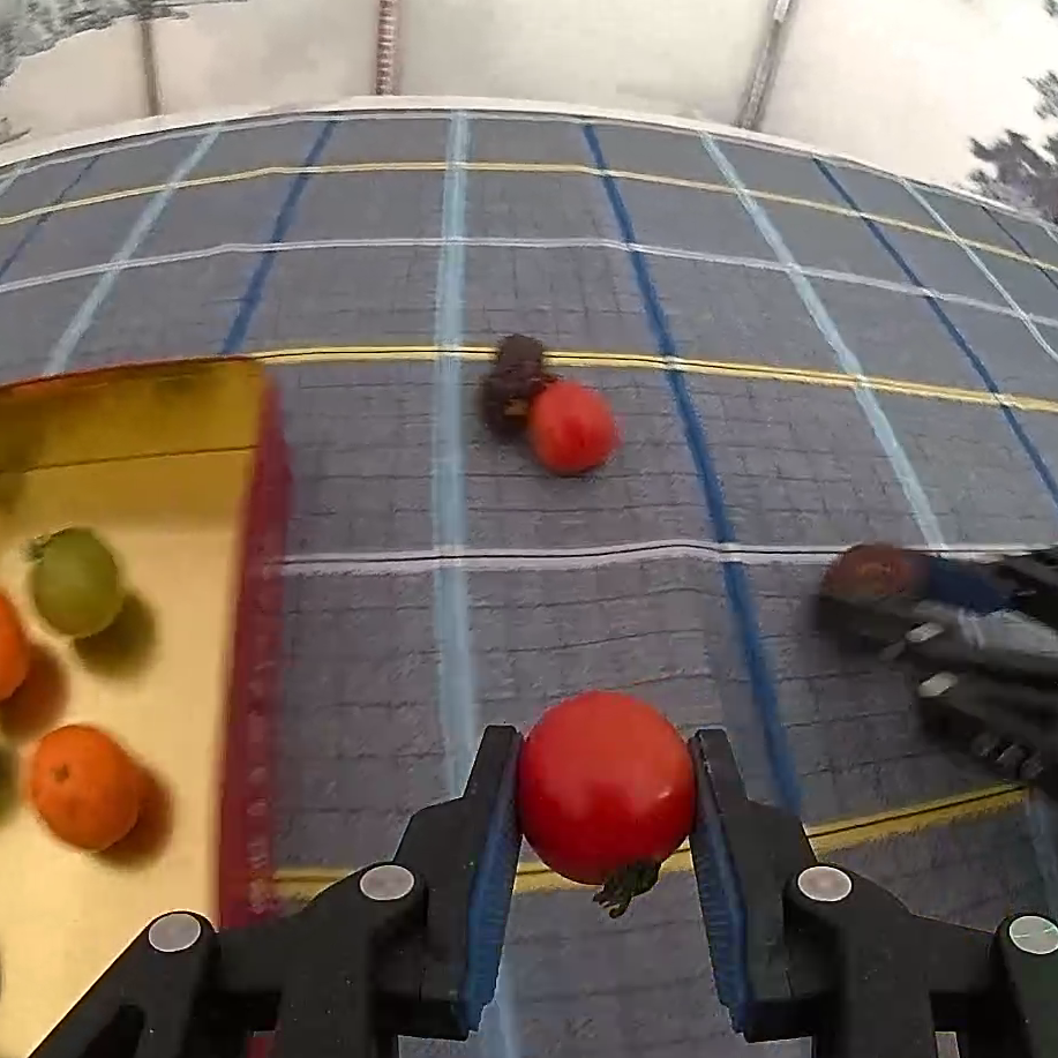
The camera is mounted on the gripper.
Camera depth of the round red tomato @ (607, 773) relative to the green tomato @ (75, 586): closer.
The side of the image the green tomato @ (75, 586) must move toward to reach the round red tomato @ (607, 773) is the right.
Since the dark brown fruit @ (517, 377) won't move, the green tomato @ (75, 586) must go to the right in the image to meet it.
Compared with the round red tomato @ (607, 773), the dark brown fruit @ (517, 377) is, in distance from the camera, farther.
the on-screen vertical direction for getting the green tomato @ (75, 586) to the dark brown fruit @ (517, 377) is up
Along the image's vertical axis, the dark brown fruit @ (517, 377) is displaced from the round red tomato @ (607, 773) in this direction: up.
